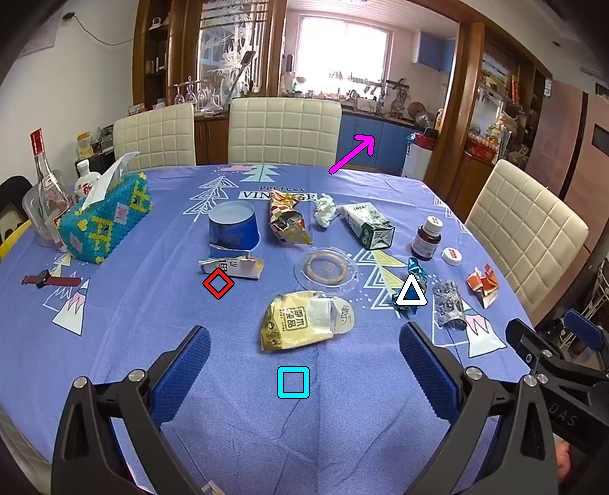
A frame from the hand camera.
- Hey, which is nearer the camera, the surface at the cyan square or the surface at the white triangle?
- The surface at the cyan square
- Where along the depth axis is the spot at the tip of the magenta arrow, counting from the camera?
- About 2.839 m
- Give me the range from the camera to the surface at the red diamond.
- About 0.297 m
